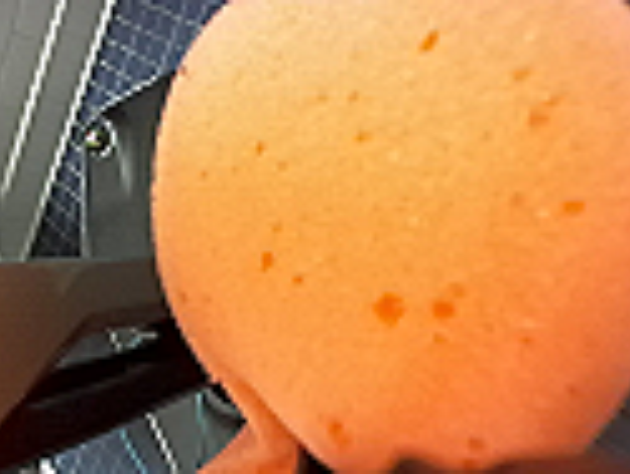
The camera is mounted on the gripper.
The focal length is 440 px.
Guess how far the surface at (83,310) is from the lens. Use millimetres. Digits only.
168
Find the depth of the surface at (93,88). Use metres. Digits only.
0.940
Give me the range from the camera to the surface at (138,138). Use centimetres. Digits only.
54.7
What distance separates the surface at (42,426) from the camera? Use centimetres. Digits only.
16.1
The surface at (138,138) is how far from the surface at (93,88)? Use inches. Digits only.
20.4
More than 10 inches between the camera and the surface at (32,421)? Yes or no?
No
